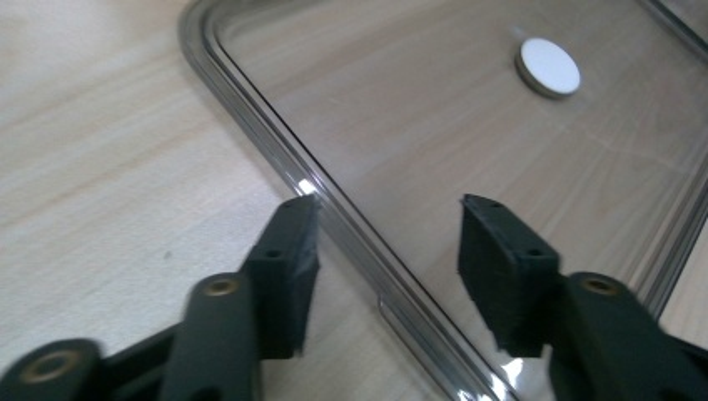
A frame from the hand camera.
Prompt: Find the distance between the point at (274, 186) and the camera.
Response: Around 12.4 centimetres

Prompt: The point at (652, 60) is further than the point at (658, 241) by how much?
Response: Around 6.2 centimetres

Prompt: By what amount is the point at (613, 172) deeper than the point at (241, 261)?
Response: Around 6.8 centimetres

